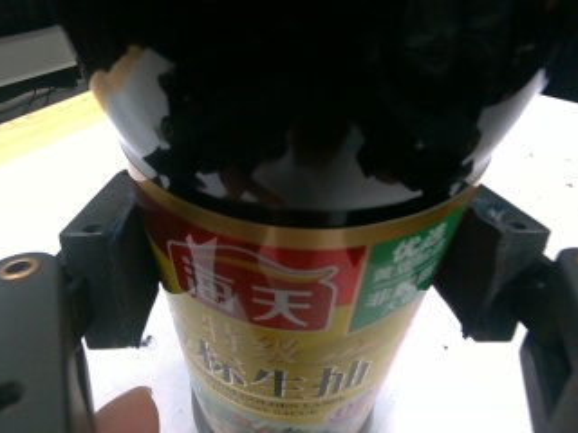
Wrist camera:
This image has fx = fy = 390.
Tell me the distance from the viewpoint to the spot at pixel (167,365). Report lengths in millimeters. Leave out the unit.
165
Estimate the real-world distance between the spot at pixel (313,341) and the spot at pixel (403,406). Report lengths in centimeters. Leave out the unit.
12.1
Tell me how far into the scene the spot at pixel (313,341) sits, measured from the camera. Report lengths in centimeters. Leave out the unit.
6.1
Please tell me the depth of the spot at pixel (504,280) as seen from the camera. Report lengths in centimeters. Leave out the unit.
7.6
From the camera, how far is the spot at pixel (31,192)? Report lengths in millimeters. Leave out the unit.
246
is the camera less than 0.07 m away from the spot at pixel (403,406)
nope
